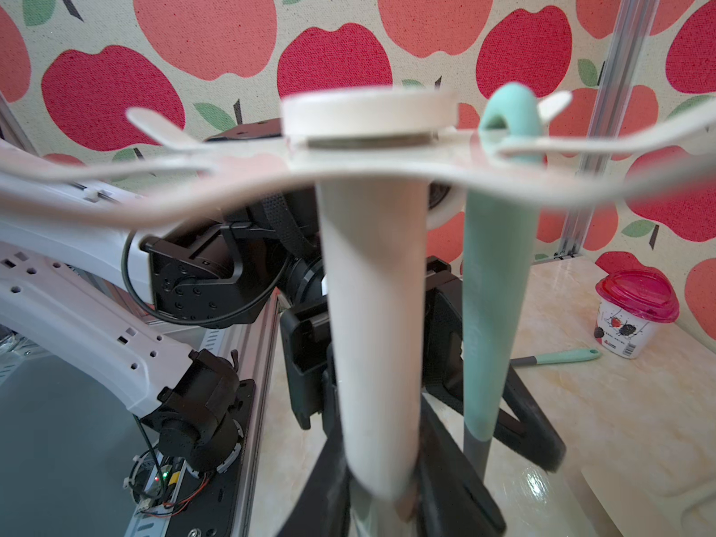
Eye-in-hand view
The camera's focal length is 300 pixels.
sensor-to-spot at (220,76) distance: 48 cm
closer: the spot at (675,257) or the spot at (207,272): The spot at (207,272)
farther from viewpoint the spot at (655,256) vs the spot at (51,59): The spot at (655,256)
estimated depth of the spot at (709,368): 42 cm
the spot at (371,25) distance to camera: 46 cm
Euclidean the spot at (51,59)–the spot at (371,25): 47 cm
